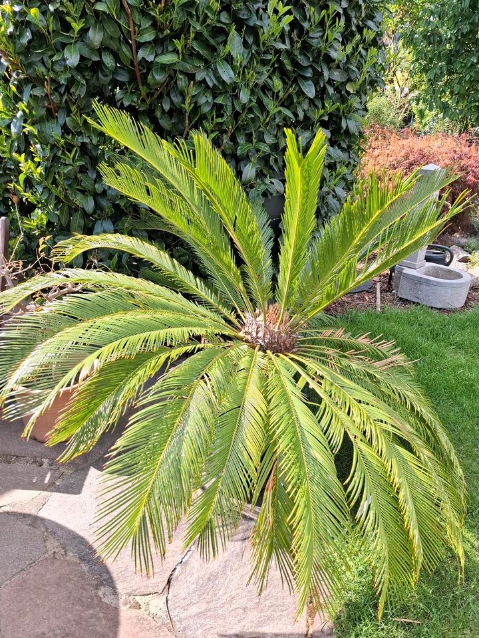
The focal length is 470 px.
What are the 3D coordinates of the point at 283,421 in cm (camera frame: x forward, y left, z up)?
(179, -16, -39)

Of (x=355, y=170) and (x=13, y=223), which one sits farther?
(x=355, y=170)

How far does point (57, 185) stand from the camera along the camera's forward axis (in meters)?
2.82

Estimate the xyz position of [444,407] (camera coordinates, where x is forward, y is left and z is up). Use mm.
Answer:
(3137, -1355, -584)

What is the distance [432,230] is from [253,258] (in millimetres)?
876

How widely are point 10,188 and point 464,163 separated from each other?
6254 mm

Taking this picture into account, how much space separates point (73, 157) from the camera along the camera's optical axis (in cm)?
271

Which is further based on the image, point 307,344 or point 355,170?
point 355,170

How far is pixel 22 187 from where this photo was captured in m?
2.86

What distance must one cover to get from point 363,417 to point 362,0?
3193mm

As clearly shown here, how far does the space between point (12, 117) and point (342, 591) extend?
295 cm

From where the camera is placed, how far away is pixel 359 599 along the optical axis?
6.23 ft

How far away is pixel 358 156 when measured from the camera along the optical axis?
4309 millimetres

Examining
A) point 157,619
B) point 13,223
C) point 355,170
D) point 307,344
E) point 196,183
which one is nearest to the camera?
point 157,619

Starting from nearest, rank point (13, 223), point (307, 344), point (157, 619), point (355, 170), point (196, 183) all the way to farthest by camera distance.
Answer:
point (157, 619) < point (196, 183) < point (307, 344) < point (13, 223) < point (355, 170)

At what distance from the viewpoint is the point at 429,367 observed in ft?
11.8

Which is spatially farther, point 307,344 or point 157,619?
point 307,344

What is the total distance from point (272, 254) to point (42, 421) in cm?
224

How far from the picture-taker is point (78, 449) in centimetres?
179

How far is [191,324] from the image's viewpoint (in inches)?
87.2

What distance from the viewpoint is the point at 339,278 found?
7.47 feet

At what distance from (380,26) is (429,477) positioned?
12.2ft

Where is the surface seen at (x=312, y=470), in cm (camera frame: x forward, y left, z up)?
(166, -26, -53)
